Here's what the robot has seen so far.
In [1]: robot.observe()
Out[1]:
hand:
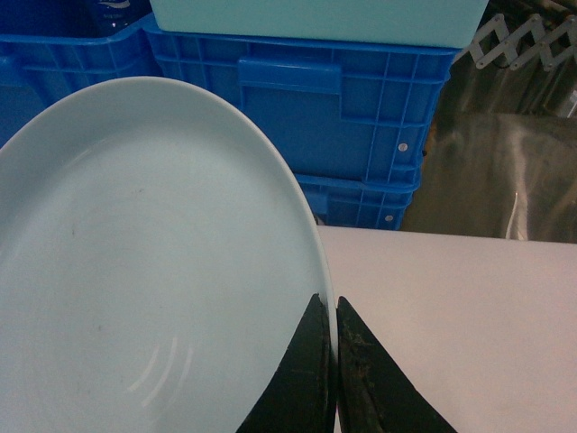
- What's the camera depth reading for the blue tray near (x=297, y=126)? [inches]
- 16.1 inches.
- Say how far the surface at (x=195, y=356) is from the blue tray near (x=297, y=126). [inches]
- 13.1 inches.
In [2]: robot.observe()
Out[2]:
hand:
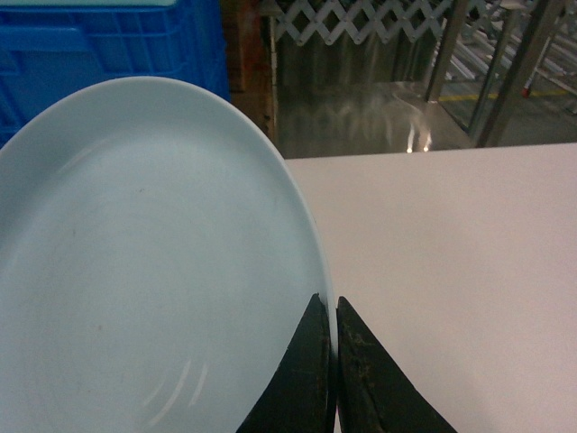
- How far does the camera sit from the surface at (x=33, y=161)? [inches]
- 5.6 inches.
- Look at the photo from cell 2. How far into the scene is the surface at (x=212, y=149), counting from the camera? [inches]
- 5.0 inches.
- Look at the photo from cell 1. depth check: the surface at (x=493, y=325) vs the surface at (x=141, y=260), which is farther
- The surface at (x=493, y=325).
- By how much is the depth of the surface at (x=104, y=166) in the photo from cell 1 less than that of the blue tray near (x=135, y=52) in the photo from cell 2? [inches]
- 12.1 inches.
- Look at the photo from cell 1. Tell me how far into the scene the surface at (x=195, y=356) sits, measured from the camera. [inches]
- 4.6 inches.
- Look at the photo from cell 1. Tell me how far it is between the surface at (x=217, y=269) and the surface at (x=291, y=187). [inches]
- 1.7 inches.
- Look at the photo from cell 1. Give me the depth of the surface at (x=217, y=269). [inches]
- 4.7 inches.
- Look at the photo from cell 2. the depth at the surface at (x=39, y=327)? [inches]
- 5.4 inches.
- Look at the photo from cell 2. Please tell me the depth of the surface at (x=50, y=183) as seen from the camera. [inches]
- 5.8 inches.
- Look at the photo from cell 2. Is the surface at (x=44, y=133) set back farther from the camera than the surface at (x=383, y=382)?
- Yes.
